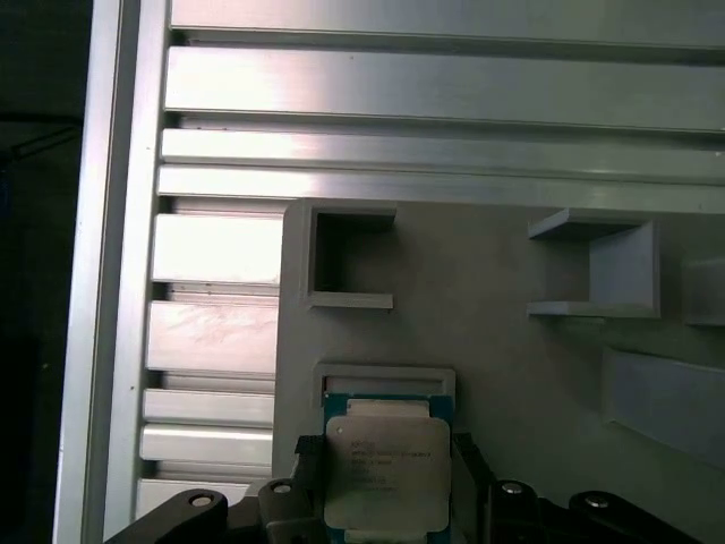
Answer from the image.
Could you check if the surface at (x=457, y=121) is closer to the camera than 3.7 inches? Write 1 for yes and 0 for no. 0
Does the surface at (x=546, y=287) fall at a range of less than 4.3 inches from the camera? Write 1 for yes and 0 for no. 0
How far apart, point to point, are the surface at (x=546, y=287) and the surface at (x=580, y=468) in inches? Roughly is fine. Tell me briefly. roughly 3 inches
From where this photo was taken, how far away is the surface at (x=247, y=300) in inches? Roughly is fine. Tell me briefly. Around 8 inches.
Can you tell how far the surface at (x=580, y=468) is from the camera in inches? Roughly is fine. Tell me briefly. I'd say 8 inches.
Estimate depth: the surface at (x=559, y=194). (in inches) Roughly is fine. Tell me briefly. About 8 inches.
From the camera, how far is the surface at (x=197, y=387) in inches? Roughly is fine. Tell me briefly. It's 8 inches away.
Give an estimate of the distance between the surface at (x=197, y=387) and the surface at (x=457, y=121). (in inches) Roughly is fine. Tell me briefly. 7 inches or so.
